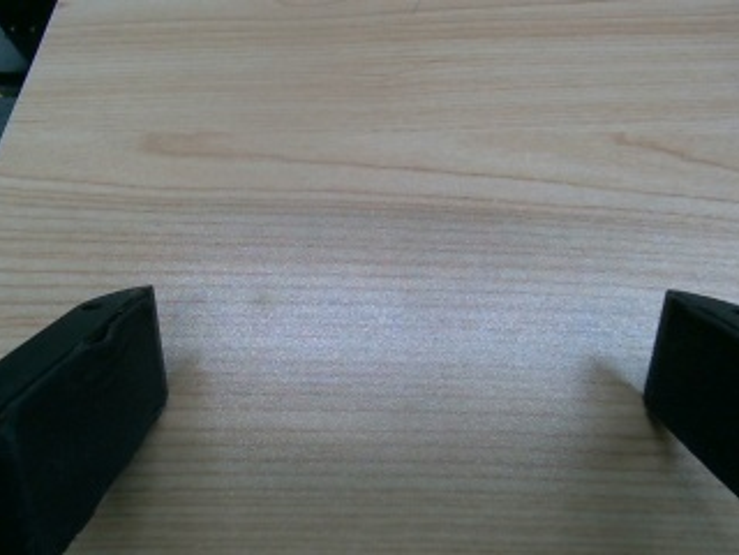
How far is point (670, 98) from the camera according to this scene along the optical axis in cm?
13.2

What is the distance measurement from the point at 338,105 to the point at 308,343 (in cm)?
6.4

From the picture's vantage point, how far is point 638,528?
87 mm

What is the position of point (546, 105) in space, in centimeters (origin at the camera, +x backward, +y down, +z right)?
(-13.0, -4.4, 4.5)

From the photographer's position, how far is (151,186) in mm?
116

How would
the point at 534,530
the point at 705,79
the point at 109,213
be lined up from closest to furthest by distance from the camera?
the point at 534,530 → the point at 109,213 → the point at 705,79

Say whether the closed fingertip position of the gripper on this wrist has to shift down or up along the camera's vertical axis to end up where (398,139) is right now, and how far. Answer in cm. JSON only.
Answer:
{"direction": "up", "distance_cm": 4.1}

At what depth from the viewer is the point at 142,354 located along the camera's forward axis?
77 millimetres

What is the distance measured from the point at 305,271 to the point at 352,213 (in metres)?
0.018

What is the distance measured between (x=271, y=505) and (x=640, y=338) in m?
0.079

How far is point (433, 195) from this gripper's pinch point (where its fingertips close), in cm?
2.8

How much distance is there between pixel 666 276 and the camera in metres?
0.109

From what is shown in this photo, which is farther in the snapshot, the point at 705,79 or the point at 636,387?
the point at 705,79

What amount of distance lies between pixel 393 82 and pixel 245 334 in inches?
3.03

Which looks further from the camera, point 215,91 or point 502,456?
point 215,91

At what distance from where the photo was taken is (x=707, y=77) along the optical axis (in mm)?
136

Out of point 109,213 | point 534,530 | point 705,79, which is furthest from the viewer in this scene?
point 705,79

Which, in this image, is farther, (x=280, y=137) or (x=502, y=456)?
(x=280, y=137)

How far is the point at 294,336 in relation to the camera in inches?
3.98

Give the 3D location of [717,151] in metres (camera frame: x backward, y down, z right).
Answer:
(-0.124, -0.031, 0.085)

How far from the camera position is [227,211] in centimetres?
11.4

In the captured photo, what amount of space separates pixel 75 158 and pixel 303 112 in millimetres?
57

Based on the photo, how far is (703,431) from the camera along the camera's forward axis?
0.074m

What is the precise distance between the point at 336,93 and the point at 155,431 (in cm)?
9.1

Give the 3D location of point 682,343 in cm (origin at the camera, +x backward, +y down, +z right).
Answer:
(-7.7, 1.0, 4.8)

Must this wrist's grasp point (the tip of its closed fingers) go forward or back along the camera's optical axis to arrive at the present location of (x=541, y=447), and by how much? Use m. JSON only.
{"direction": "back", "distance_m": 0.021}

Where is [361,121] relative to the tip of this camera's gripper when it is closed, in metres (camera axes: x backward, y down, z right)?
(-0.012, -0.047, -0.009)
